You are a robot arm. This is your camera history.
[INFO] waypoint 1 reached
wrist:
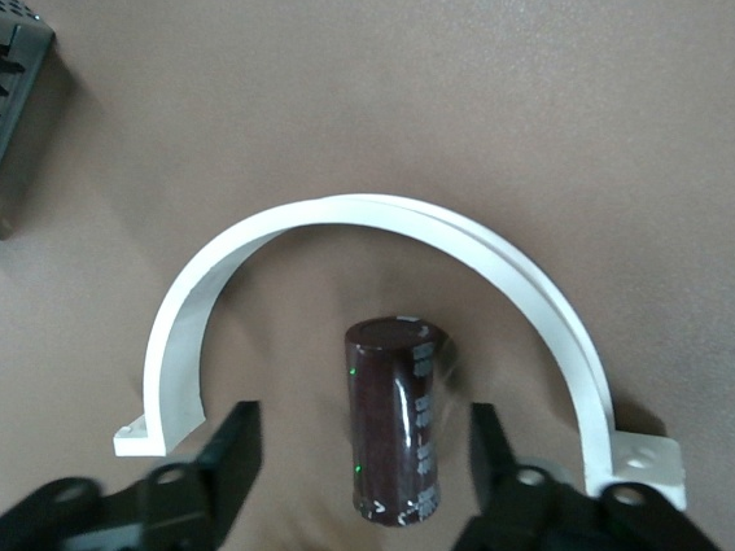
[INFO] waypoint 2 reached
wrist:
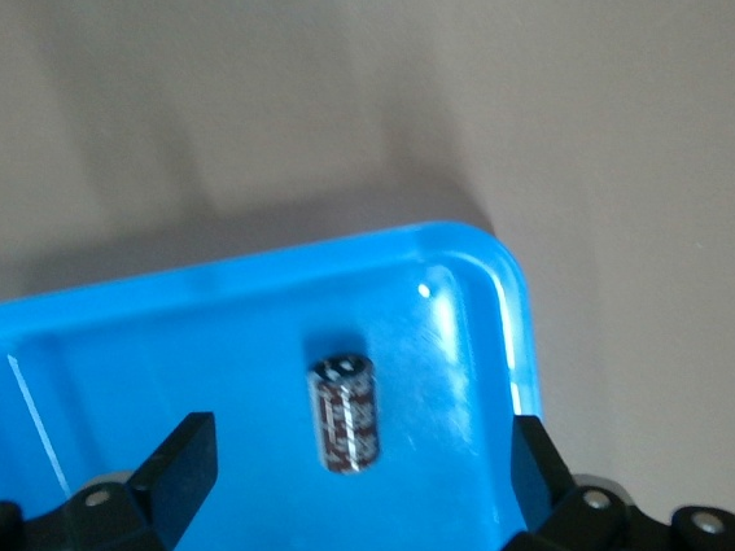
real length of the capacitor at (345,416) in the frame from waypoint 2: 52mm
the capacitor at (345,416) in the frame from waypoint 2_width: 27mm
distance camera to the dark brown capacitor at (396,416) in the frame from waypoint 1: 146mm
